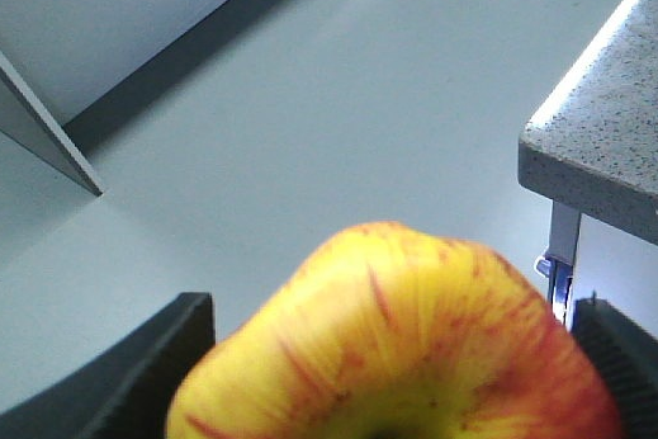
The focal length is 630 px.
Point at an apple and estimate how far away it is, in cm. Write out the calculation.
Location: (398, 376)
Edge pixels: (197, 365), (591, 365)
Span in pixels = 591 - 197 = 394 px
True span: about 5.7 cm
Depth = focal length * true span / span in pixels = 630 * 5.7 / 394 = 9.1 cm
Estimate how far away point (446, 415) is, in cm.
8.8
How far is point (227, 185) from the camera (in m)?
1.502
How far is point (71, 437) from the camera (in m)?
0.071
